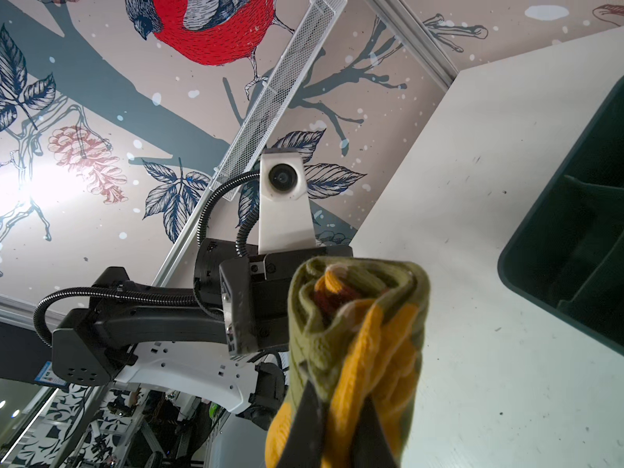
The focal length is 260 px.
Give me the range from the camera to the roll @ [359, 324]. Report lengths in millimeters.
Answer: 81
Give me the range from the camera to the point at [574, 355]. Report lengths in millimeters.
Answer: 233
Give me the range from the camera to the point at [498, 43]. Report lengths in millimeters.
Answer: 498
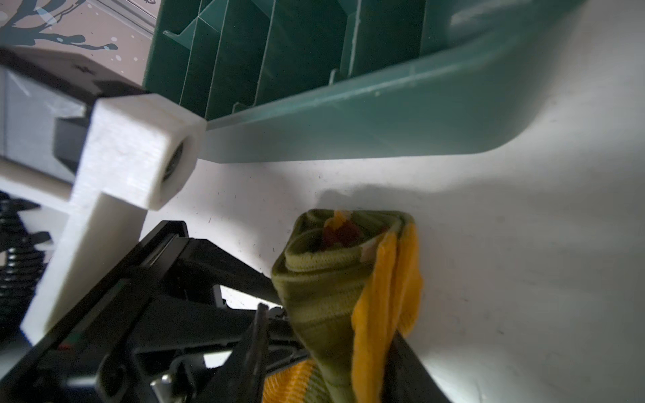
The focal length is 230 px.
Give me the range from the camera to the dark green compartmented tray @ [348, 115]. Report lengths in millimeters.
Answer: 74
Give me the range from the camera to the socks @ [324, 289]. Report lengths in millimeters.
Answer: 97
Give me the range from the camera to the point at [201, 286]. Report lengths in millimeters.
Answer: 123
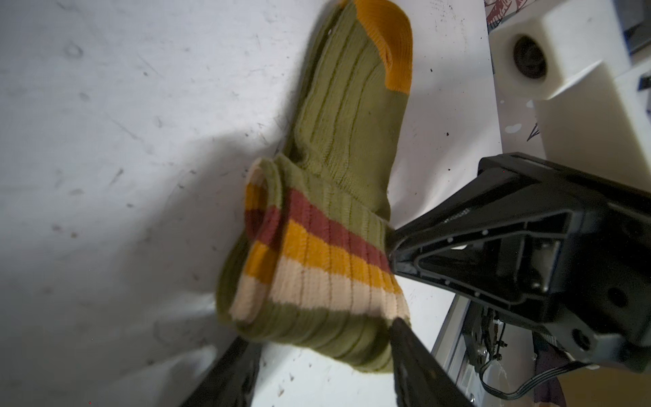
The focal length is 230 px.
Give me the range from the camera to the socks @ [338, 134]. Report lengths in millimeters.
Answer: 118
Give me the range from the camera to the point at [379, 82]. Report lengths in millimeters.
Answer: 141
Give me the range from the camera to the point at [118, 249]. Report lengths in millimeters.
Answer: 68
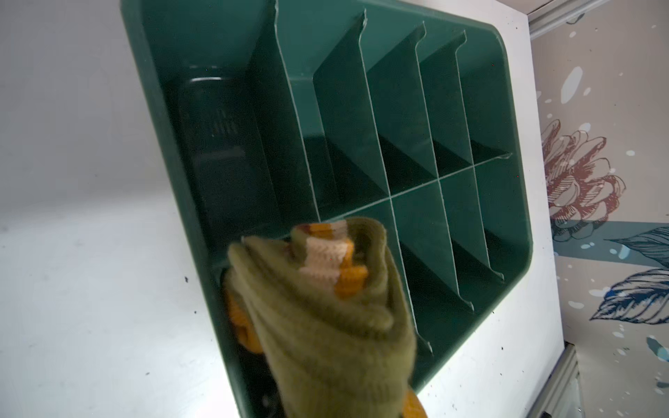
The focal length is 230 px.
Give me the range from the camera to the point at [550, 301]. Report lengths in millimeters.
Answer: 513
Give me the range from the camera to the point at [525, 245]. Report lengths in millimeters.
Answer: 254
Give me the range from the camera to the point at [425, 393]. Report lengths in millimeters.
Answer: 285
